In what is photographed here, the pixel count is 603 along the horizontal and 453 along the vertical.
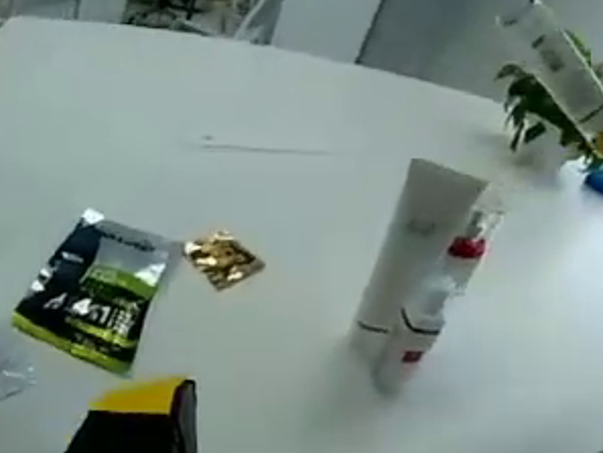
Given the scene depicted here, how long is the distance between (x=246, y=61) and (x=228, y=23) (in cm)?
247.7

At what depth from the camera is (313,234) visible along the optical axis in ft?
1.68

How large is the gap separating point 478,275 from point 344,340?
9.57 inches

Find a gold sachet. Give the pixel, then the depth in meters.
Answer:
[220, 259], 0.433 meters

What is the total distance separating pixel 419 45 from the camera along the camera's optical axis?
10.708 ft

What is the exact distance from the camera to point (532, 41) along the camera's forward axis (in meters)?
0.19

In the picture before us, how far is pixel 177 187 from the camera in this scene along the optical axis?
509 millimetres

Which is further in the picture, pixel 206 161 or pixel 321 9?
pixel 321 9

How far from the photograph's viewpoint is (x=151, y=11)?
11.327 feet

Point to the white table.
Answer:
(3, 141)

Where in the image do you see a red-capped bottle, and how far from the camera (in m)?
(439, 283), 0.293 m

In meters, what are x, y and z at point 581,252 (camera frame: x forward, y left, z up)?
(0.666, -0.507, -0.058)

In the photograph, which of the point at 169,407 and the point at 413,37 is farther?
the point at 413,37

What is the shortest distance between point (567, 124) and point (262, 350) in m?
0.89

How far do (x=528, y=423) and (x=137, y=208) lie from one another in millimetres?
459

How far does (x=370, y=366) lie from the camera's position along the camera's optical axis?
1.214 ft

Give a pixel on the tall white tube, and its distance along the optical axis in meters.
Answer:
(409, 238), 0.311 meters

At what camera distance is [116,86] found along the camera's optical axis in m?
0.68

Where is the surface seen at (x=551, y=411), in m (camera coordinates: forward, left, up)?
(0.353, -0.237, -0.197)

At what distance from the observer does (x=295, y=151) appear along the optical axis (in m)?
0.68

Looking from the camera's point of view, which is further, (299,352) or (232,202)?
(232,202)

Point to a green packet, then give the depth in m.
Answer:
(94, 287), 0.352 m
